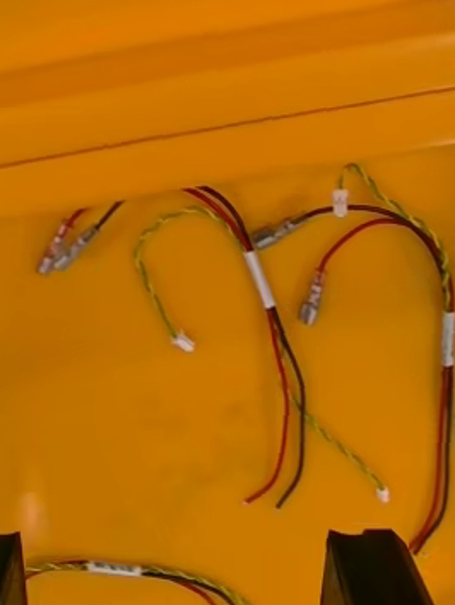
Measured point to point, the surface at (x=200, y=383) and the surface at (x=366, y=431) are 74 millimeters apart.
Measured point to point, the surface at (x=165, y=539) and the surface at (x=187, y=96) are 212 millimeters apart.
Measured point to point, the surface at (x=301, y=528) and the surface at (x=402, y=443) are 60 millimeters apart.
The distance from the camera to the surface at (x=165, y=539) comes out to 312 millimeters.
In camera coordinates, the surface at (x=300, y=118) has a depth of 176 millimeters.
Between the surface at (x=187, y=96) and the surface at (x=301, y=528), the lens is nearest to the surface at (x=187, y=96).
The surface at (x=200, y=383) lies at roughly 281 millimeters from the camera.
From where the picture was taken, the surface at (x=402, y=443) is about 300 millimeters away.
